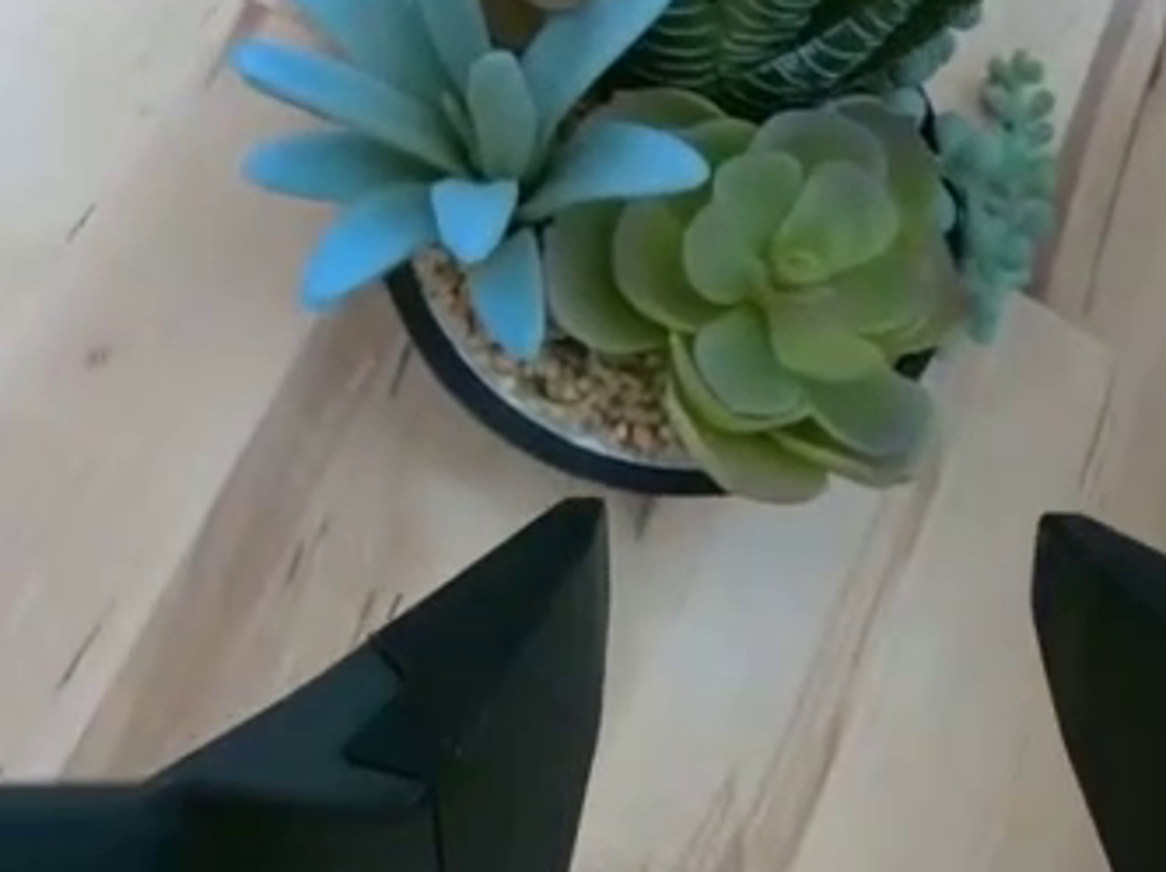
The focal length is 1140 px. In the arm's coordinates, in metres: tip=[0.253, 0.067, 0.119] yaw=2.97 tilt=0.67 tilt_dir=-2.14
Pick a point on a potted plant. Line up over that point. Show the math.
Potted plant: pixel (684, 229)
Going straight down, the gripper lands at: (587, 604)
Offset right in the image ≈ -0.003 m
Offset up in the image ≈ 0.048 m
Image right, in the arm's axes = (cos(yaw), sin(yaw)) = (cos(2.97), sin(2.97)) = (-0.985, 0.171)
Image up, in the arm's axes = (-sin(yaw), cos(yaw)) = (-0.171, -0.985)
Move = offset right × image right + offset up × image up = -0.003 × (-0.985, 0.171) + 0.048 × (-0.171, -0.985) = (-0.005, -0.048) m
Target = tip + move = (0.253, 0.067) + (-0.005, -0.048) = (0.248, 0.019) m
Length of the move = √((-0.005)² + (-0.048)²) = 0.048 m
Already lined up (within 0.02 m)? 0.048 ≥ 0.02, so no
